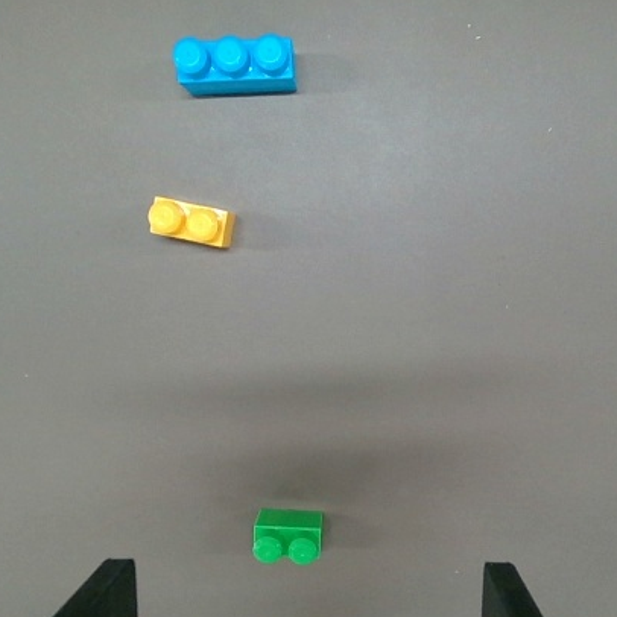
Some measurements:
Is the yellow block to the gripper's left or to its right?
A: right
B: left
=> B: left
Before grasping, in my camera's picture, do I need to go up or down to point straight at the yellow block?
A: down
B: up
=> B: up
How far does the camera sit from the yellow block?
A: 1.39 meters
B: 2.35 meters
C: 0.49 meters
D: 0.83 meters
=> C: 0.49 meters
